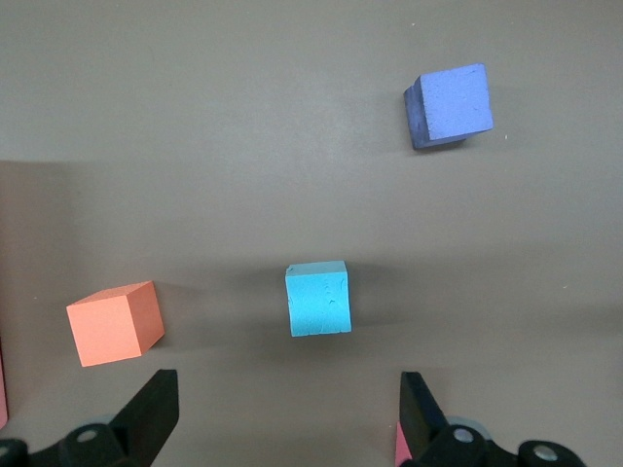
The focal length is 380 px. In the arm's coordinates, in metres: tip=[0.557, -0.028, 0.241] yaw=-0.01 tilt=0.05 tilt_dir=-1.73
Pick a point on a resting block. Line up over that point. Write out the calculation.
Resting block: at (446, 102)
Where the gripper would land: (305, 276)
Gap right in the picture ≈ 0.128 m
Gap up in the picture ≈ 0.155 m
Picture right, in the arm's axes = (cos(yaw), sin(yaw)) = (cos(-0.01), sin(-0.01)) = (1.000, -0.010)
Picture up, in the arm's axes = (-sin(yaw), cos(yaw)) = (0.010, 1.000)
Move = gap right × picture right + gap up × picture up = 0.128 × (1.000, -0.010) + 0.155 × (0.010, 1.000) = (0.130, 0.154) m
New position = tip + move = (0.557, -0.028) + (0.130, 0.154) = (0.687, 0.126) m
Length of the move = √(0.130² + 0.154²) = 0.202 m
Lined up before the move (within 0.02 m)? 0.202 ≥ 0.02, so no
